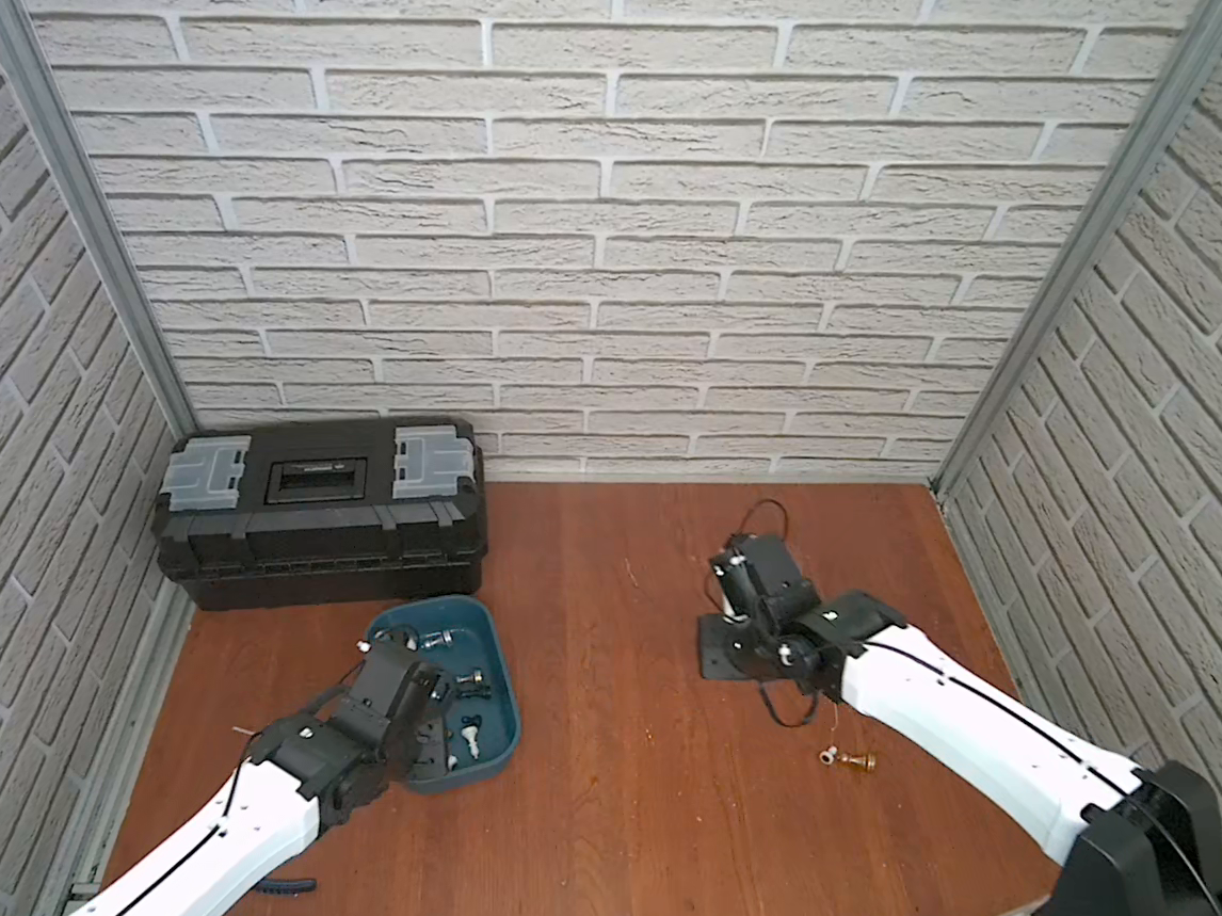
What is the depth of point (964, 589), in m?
1.113
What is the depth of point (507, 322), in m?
1.058
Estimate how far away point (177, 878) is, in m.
0.471
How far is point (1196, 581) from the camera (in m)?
0.794
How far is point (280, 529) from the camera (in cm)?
95.2
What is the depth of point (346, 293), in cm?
102.2
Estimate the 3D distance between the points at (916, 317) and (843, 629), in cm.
65.4
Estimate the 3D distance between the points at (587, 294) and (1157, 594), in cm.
74.8
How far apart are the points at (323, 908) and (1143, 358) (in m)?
1.088
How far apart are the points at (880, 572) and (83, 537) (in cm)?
106.1
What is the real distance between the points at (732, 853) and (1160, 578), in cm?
55.4
